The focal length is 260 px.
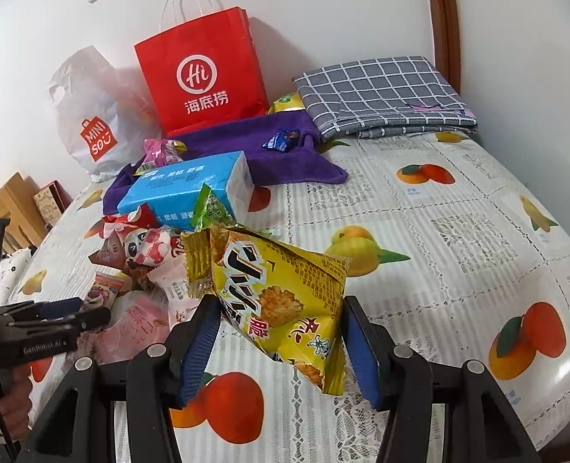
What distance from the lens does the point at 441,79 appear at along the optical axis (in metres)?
0.441

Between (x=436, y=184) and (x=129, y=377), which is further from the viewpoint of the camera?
(x=436, y=184)

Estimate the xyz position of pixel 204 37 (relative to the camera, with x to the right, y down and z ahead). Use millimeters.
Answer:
(-150, -365, 371)

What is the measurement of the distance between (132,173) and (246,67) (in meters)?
0.292

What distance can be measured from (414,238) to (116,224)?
11.83 inches

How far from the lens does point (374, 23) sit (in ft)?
1.431

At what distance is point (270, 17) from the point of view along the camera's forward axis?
434mm

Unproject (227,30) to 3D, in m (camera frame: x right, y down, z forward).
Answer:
(-0.105, -0.374, 0.366)

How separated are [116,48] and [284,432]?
0.779 metres

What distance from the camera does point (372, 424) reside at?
120 millimetres

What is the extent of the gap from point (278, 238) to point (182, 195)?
110mm

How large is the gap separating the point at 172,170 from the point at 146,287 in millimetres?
150

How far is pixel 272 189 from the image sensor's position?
33.1 centimetres

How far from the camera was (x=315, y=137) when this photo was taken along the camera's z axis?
14.14 inches

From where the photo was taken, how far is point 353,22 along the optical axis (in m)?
0.439

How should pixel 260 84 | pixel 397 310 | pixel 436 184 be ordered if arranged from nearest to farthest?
pixel 397 310 < pixel 436 184 < pixel 260 84

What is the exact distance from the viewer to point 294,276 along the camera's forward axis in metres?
0.104

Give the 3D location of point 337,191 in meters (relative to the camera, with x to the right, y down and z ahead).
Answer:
(0.062, -0.048, 0.302)

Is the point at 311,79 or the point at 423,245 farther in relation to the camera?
the point at 311,79

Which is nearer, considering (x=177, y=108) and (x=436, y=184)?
(x=436, y=184)

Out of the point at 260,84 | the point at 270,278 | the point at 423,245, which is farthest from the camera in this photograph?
the point at 260,84

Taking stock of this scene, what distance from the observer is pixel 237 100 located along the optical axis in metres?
0.464

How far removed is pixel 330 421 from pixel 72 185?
999 millimetres
